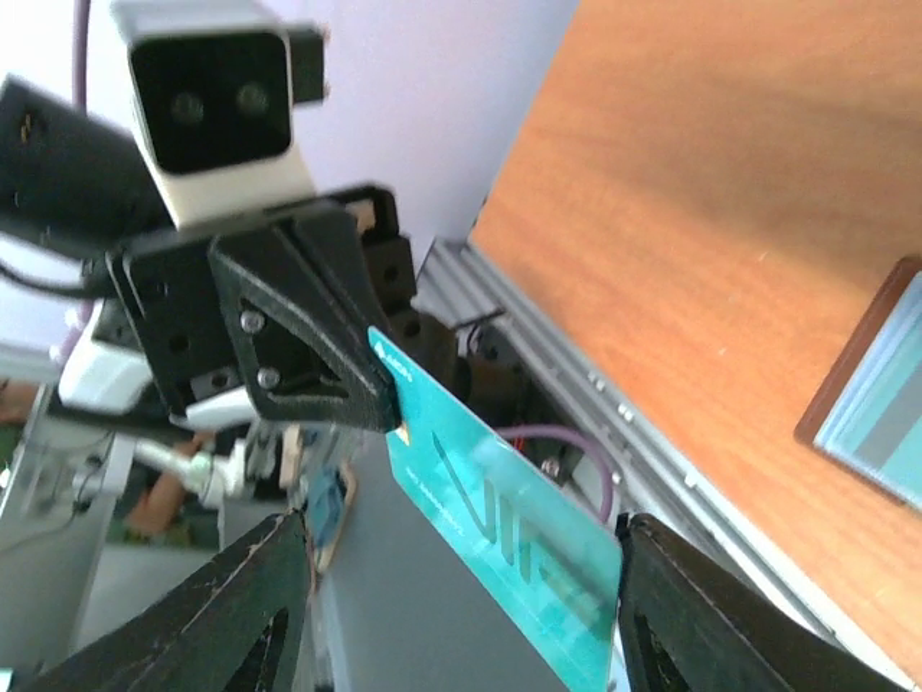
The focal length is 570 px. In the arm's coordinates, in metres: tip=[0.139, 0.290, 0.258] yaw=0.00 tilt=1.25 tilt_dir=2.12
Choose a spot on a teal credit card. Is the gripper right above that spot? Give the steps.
Teal credit card: pixel (542, 555)
Going straight down, the gripper lands at: (545, 551)
Offset right in the picture ≈ -0.004 m
Offset up in the picture ≈ 0.000 m
Picture right, in the arm's axes = (cos(yaw), sin(yaw)) = (cos(0.00), sin(0.00)) = (1.000, 0.000)
Picture up, in the arm's axes = (-sin(yaw), cos(yaw)) = (0.000, 1.000)
Move = offset right * picture right + offset up * picture up = -0.004 * (1.000, 0.000) + 0.000 * (0.000, 1.000) = (-0.004, 0.000) m
New position = tip + move = (0.139, 0.290) + (-0.004, 0.000) = (0.135, 0.290) m
Length of the move = sqrt((-0.004)^2 + 0.000^2) = 0.004 m
Lined up (within 0.02 m)? 0.004 < 0.02, so yes
